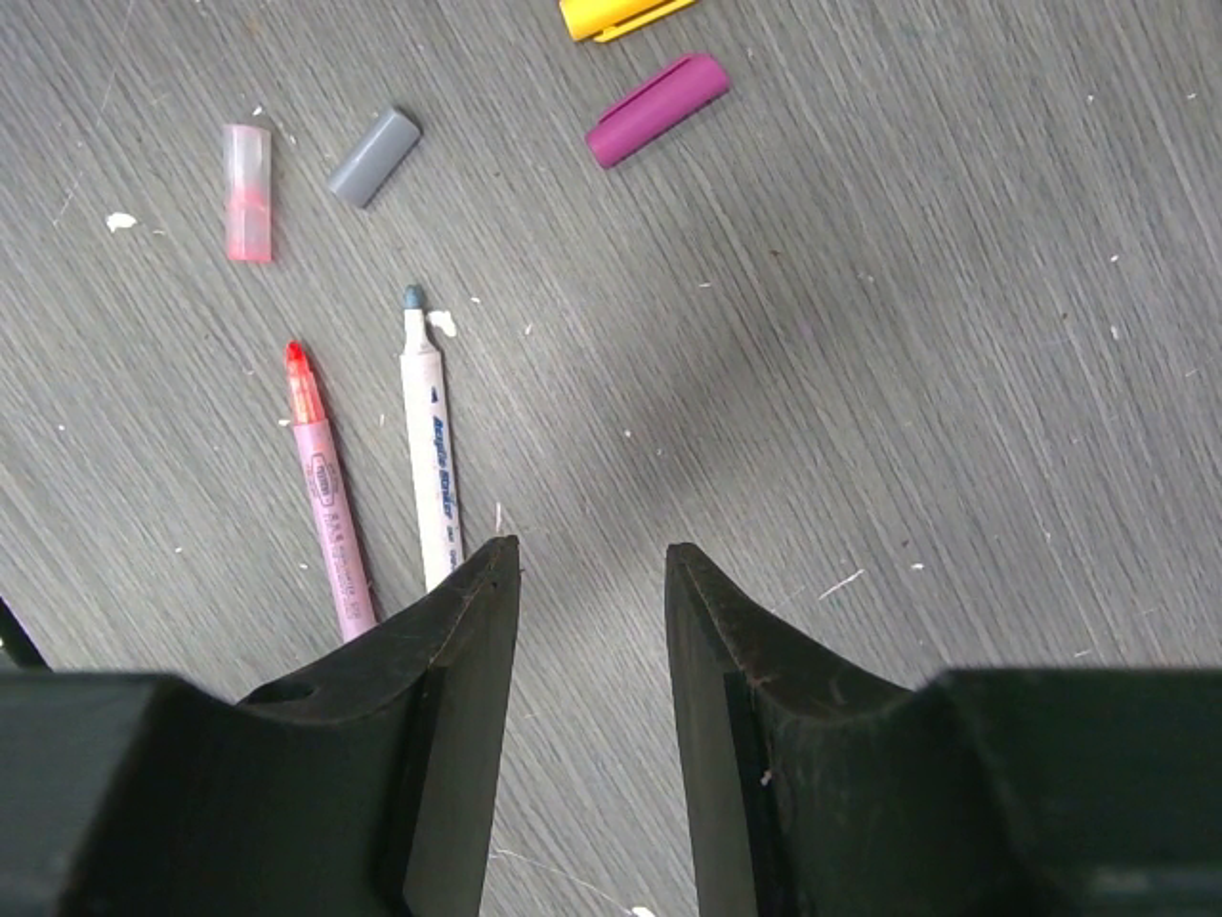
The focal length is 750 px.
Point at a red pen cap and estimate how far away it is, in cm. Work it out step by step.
Position in the image: (249, 144)
Edge pixels: (248, 127), (248, 260)
Size in the image = 260 − 127 = 133 px
Real size ≈ 3.8 cm
Distance = focal length × real size ÷ size in the image = 750 × 3.8 ÷ 133 = 21.4 cm
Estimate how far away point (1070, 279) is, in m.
0.221
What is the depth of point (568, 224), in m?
0.226
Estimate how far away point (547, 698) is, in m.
0.259
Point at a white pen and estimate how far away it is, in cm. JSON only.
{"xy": [422, 358], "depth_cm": 22.9}
